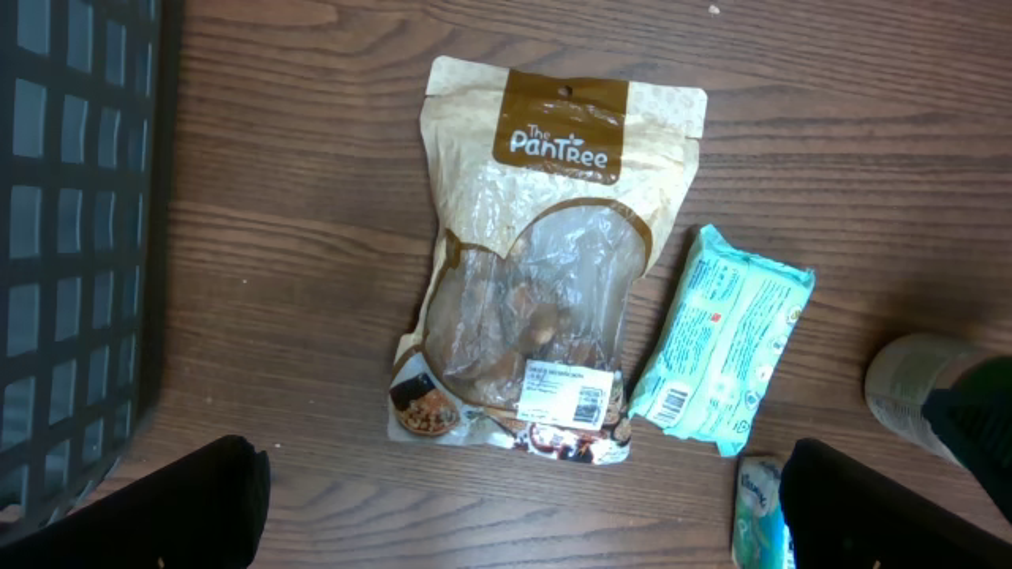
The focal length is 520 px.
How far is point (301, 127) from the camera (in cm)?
30.0
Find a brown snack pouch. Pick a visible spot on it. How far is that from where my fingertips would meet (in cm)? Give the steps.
Where the fingertips would meet: at (503, 467), depth: about 9.5 cm
Brown snack pouch: at (563, 155), depth: about 27.8 cm
Forward = object depth - fingertip depth = 27.8 - 9.5 = 18.3 cm
Right of the fingertips: about 3.1 cm
Down from the fingertips: about -10.4 cm
Distance = sqrt(forward^2 + right^2 + down^2) = sqrt(18.3^2 + 3.1^2 + (-10.4)^2) = 21.3 cm
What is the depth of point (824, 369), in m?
0.33
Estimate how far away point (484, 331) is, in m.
0.28
